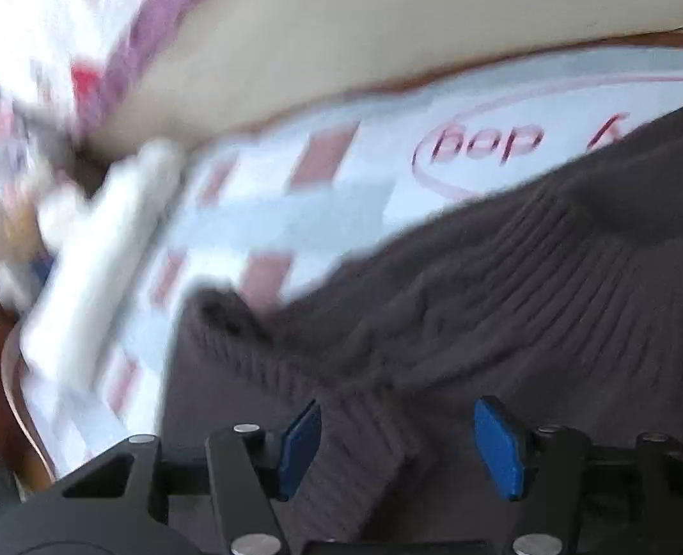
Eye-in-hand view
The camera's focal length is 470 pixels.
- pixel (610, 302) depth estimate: 13.8 cm
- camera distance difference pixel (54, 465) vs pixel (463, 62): 25.9 cm
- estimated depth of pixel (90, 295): 55.7 cm
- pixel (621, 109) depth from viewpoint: 20.4 cm
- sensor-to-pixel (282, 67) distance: 43.4 cm
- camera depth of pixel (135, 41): 44.8 cm
